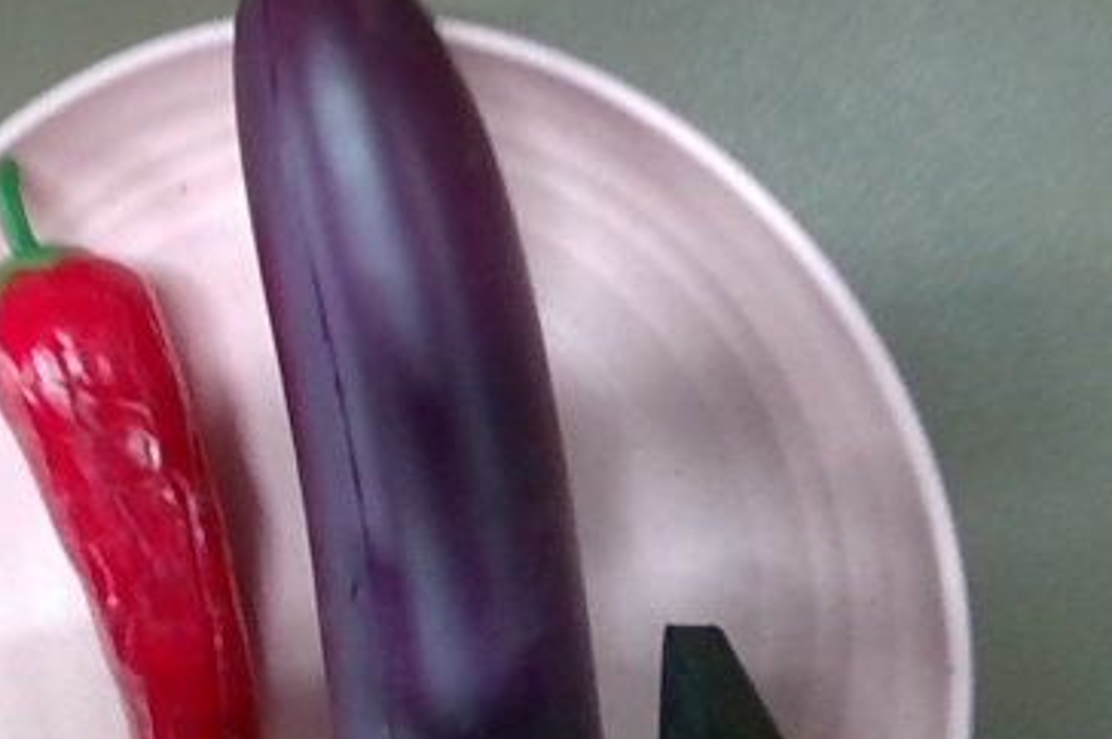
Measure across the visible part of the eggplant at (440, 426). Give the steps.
Physical size: about 3.6 cm
Endpoints: (296, 448), (553, 410)
Size in pixels = sqrt((553 - 296)^2 + (448 - 410)^2) = 260 px
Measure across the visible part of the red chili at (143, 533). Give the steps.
Physical size: about 2.5 cm
Endpoints: (69, 554), (217, 513)
Size in pixels = sqrt((217 - 69)^2 + (554 - 513)^2) = 154 px
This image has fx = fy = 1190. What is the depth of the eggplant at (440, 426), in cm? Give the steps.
Depth = focal length * physical size / size in pixels = 1190 * 3.6 / 260 = 16.5 cm
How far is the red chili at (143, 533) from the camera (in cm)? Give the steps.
Depth = focal length * physical size / size in pixels = 1190 * 2.5 / 154 = 19.3 cm
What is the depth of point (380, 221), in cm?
15.4
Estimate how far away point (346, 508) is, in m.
0.157
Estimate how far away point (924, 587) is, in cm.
17.7
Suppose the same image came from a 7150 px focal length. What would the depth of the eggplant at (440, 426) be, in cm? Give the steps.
Depth = focal length * physical size / size in pixels = 7150 * 3.6 / 260 = 99.0 cm
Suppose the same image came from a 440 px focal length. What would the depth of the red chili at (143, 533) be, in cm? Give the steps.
Depth = focal length * physical size / size in pixels = 440 * 2.5 / 154 = 7.1 cm
